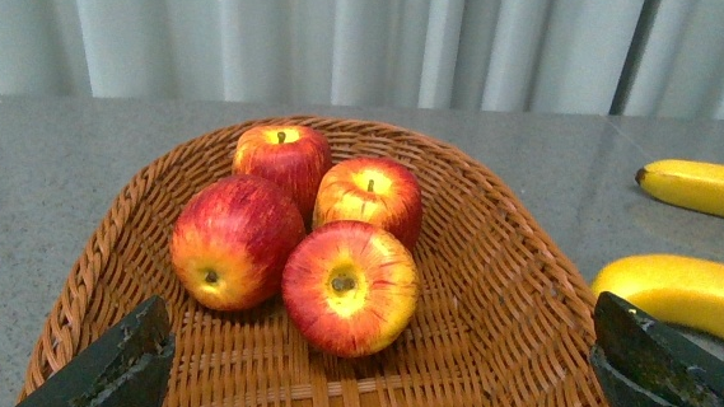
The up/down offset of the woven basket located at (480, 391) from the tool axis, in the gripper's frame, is 0.140 meters down.
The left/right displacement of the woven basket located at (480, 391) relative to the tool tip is 0.067 meters right.
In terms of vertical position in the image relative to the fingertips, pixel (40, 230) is further up.
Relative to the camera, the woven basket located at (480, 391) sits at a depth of 0.251 meters.
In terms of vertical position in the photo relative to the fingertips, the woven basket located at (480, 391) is further down.
